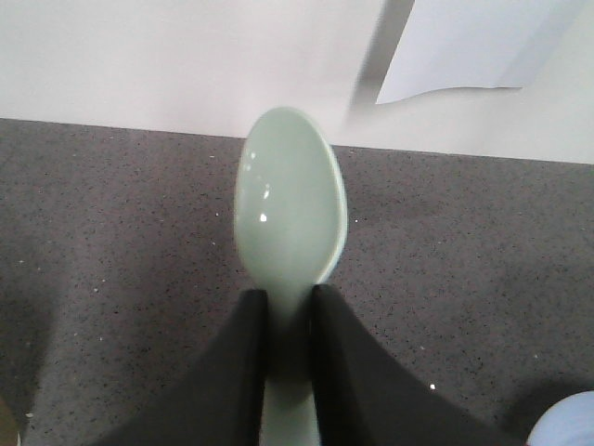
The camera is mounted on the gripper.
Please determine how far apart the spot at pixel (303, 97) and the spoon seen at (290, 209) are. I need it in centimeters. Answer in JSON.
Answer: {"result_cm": 41}
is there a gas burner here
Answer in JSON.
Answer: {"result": false}
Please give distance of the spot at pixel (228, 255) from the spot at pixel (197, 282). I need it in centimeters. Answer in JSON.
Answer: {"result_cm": 4}
